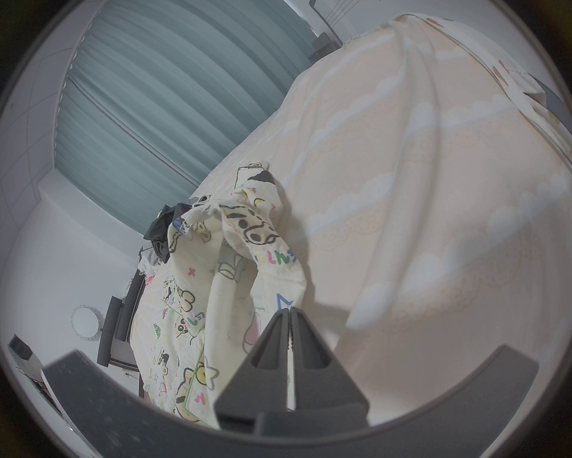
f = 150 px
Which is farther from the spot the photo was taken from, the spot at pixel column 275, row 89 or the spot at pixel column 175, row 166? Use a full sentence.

Between the spot at pixel column 275, row 89 and the spot at pixel column 175, row 166, the one lying at greater depth is the spot at pixel column 175, row 166.

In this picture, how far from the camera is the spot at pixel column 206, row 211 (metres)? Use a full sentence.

From the lens, the spot at pixel column 206, row 211 is about 0.108 m away.

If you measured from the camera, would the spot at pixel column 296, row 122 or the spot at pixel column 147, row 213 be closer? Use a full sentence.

When the spot at pixel column 296, row 122 and the spot at pixel column 147, row 213 are compared by distance to the camera, the closer is the spot at pixel column 296, row 122.

